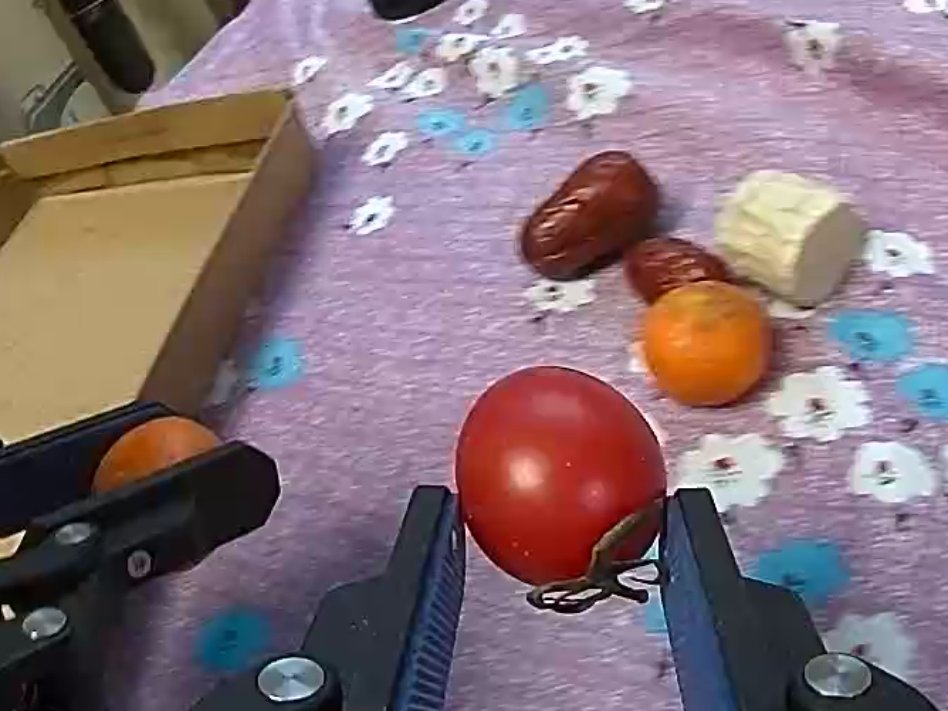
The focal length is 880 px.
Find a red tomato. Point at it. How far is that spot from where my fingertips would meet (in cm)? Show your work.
Where the fingertips would meet: at (562, 528), depth ≈ 12.9 cm
Red tomato: at (558, 471), depth ≈ 11.1 cm
Ahead = object depth - fingertip depth = 11.1 - 12.9 = -1.8 cm
Right of the fingertips ≈ -0.1 cm
Down from the fingertips ≈ -1.3 cm
Total distance = √(ahead² + right² + down²) = √((-1.8)² + (-0.1)² + (-1.3)²) = 2.2 cm
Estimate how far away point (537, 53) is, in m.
0.35
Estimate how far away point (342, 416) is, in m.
0.26
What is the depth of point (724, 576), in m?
0.10
